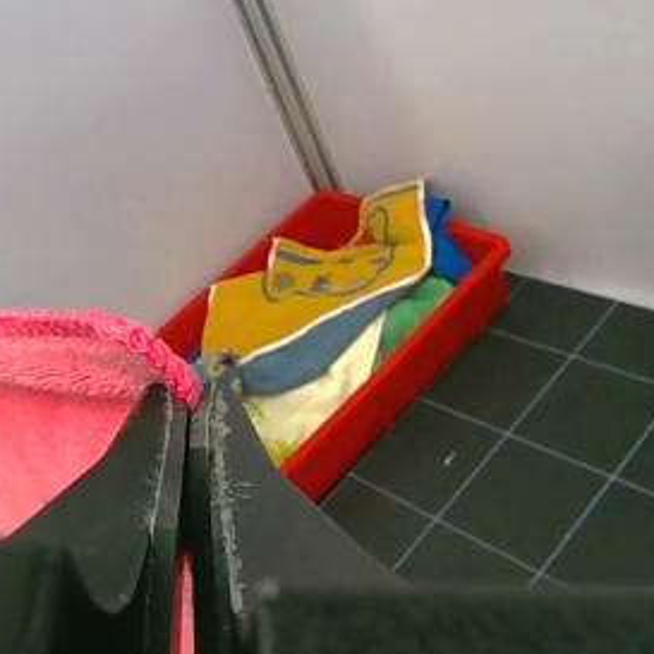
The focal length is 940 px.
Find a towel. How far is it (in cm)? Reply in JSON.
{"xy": [281, 322], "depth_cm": 102.0}
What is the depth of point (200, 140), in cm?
104.7
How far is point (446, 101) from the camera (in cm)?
93.7
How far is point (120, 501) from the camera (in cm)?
9.2
